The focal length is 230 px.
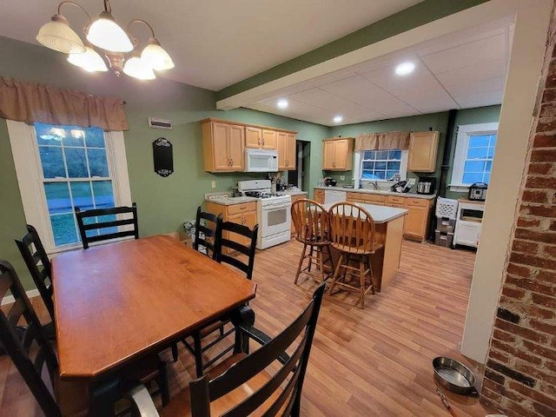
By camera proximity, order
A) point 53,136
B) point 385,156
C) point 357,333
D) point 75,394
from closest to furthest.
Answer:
1. point 75,394
2. point 357,333
3. point 53,136
4. point 385,156

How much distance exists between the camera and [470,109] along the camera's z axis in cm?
416

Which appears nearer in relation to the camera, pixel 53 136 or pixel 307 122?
pixel 53 136

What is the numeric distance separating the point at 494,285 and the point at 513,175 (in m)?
0.75

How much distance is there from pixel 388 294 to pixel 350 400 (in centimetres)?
145

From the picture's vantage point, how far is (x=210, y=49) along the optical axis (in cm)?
238

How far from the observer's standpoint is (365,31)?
77.7 inches

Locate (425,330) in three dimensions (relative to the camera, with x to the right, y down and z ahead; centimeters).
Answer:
(132, 109, 205)

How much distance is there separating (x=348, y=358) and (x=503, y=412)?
89 centimetres

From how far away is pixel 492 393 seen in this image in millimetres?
1379

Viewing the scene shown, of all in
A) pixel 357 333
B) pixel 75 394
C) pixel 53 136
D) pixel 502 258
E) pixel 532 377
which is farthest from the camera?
pixel 53 136

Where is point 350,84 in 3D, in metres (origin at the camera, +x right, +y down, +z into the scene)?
(0.97, -1.66, 3.06)

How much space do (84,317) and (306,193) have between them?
13.7 ft

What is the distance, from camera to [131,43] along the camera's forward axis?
48.6 inches

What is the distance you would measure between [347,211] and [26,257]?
2537mm

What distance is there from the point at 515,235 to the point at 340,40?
207 centimetres

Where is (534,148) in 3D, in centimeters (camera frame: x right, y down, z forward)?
(128, -30, 114)

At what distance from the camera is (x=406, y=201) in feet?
14.9

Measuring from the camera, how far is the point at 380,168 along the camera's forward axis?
5578 millimetres

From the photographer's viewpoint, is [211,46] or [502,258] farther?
[211,46]

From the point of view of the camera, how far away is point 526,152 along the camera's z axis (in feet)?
4.57

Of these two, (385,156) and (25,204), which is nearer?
(25,204)

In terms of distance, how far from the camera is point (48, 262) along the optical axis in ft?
5.45
